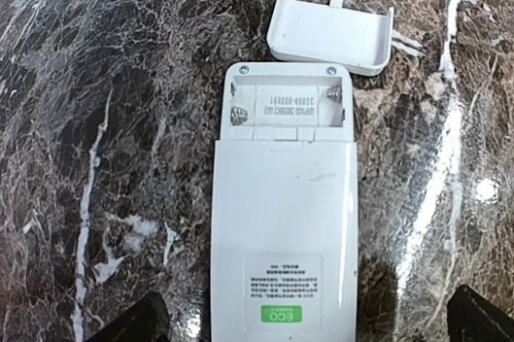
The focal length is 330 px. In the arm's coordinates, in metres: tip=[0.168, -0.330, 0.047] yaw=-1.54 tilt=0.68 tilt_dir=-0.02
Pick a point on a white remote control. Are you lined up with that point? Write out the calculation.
White remote control: at (284, 232)
Spot straight below the gripper: (307, 300)
Gap right in the image ≈ -0.007 m
Gap up in the image ≈ 0.025 m
Image right, in the arm's axes = (cos(yaw), sin(yaw)) = (cos(-1.54), sin(-1.54)) = (0.031, -1.000)
Image up, in the arm's axes = (-sin(yaw), cos(yaw)) = (1.000, 0.031)
Move = gap right · image right + gap up · image up = -0.007 · (0.031, -1.000) + 0.025 · (1.000, 0.031) = (0.025, 0.008) m
Goal = tip + move = (0.168, -0.330) + (0.025, 0.008) = (0.193, -0.322) m
Distance to move = √(0.025² + 0.008²) = 0.026 m
Lined up (within 0.02 m)? 0.026 ≥ 0.02, so no
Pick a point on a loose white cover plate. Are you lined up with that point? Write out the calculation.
Loose white cover plate: at (329, 33)
Spot straight below the gripper: (307, 300)
Gap right in the image ≈ 0.015 m
Gap up in the image ≈ 0.115 m
Image right, in the arm's axes = (cos(yaw), sin(yaw)) = (cos(-1.54), sin(-1.54)) = (0.031, -1.000)
Image up, in the arm's axes = (-sin(yaw), cos(yaw)) = (1.000, 0.031)
Move = gap right · image right + gap up · image up = 0.015 · (0.031, -1.000) + 0.115 · (1.000, 0.031) = (0.115, -0.011) m
Goal = tip + move = (0.168, -0.330) + (0.115, -0.011) = (0.283, -0.341) m
Distance to move = √(0.115² + (-0.011)²) = 0.116 m
Lined up (within 0.02 m)? 0.116 ≥ 0.02, so no
